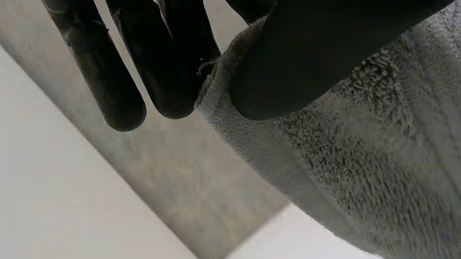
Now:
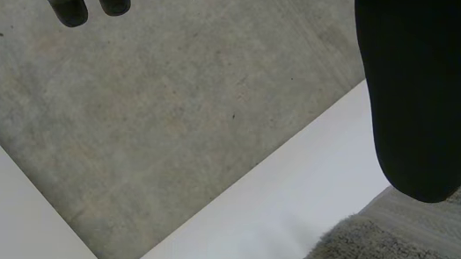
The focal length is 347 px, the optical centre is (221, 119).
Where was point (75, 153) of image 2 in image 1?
[168, 162]
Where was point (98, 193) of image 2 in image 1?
[190, 197]
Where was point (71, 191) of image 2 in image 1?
[166, 197]
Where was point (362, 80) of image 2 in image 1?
hidden
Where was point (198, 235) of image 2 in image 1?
[291, 235]
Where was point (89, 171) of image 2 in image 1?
[181, 178]
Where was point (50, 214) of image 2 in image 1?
[152, 218]
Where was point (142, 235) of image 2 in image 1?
[230, 233]
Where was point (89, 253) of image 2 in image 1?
[187, 251]
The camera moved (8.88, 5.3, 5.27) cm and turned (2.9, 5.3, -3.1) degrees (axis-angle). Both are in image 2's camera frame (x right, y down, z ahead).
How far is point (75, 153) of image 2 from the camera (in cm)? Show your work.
Same point in image 1: (168, 162)
Lens distortion: small
Corrected for the turn = (168, 162) rotated by (-2.9, -5.3, 3.1) degrees = (131, 177)
Parallax in x = 131 - 75 = 56 px
Pixels from centre = 131 - 221 = -90 px
Depth = (focal length · move right - pixels from centre · move ahead) / parallax = (347 · 8.88 - (-90) · 5.27) / 56 = (3081.36 - (-474.3)) / 56 = 3555.66 / 56 = 63.5 cm
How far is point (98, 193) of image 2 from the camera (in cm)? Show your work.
Same point in image 1: (190, 197)
Lens distortion: small
Corrected for the turn = (190, 197) rotated by (-2.9, -5.3, 3.1) degrees = (152, 214)
Parallax in x = 152 - 98 = 54 px
Pixels from centre = 152 - 221 = -69 px
Depth = (focal length · move right - pixels from centre · move ahead) / parallax = (347 · 8.88 - (-69) · 5.27) / 54 = (3081.36 - (-363.63)) / 54 = 3444.99 / 54 = 63.8 cm
